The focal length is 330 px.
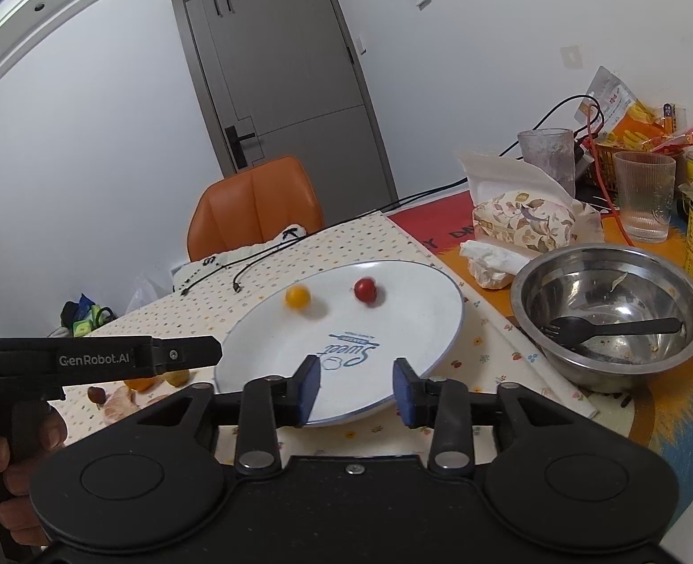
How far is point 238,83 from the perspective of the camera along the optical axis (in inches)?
58.38

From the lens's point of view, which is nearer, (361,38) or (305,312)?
(305,312)

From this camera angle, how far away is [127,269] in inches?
66.09

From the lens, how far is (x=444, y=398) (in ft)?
0.273

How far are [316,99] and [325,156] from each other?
33.0cm

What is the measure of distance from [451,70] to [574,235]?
0.924 m

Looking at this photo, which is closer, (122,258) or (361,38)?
(361,38)

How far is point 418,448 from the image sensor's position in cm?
18.2

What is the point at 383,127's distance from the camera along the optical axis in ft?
5.521

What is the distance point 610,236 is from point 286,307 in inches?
15.61

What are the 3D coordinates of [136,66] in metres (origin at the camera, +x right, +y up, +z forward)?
(-1.177, 1.193, 1.280)

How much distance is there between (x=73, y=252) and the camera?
1.536m

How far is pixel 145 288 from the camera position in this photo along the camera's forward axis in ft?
5.127

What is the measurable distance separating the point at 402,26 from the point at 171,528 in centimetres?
145.5

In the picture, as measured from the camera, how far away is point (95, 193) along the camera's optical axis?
147.3 cm

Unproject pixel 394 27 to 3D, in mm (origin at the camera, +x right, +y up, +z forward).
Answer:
(190, 1052, 1077)

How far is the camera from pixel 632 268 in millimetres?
195

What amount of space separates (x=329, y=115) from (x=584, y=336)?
5.815 ft

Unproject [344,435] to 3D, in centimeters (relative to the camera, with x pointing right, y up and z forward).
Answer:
(-0.2, -10.3, 20.8)

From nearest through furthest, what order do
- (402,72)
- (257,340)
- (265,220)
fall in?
(257,340) < (265,220) < (402,72)

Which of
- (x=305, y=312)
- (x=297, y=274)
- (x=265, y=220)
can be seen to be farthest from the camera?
(x=265, y=220)

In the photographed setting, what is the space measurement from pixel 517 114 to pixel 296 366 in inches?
33.59

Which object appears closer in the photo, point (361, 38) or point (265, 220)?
point (265, 220)
